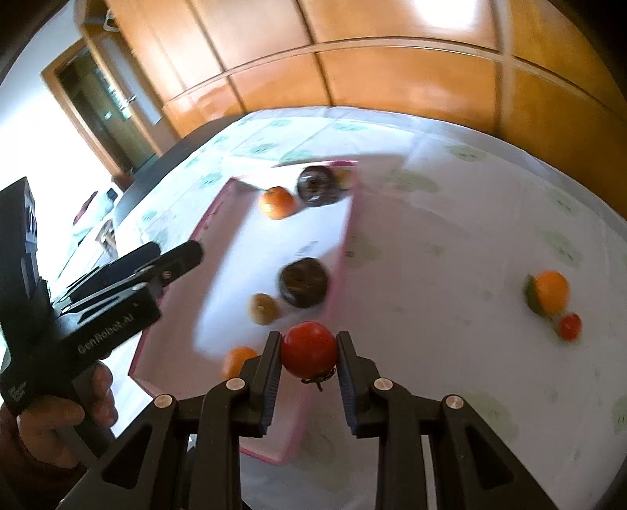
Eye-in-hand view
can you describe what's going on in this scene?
a gripper is holding a shiny round fruit or veggie above a table with a pale, leafy-patterned cover. there's a shallow container with several small round items below it, and a few more sit off to the right. wooden panels run along the back, and a hand is visible on the left.
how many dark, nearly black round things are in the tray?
two of them
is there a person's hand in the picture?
yes, there's a hand at the lower left.
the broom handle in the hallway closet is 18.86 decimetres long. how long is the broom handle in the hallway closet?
it's 18.86 decimetres long.
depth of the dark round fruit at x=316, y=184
243 millimetres or so.
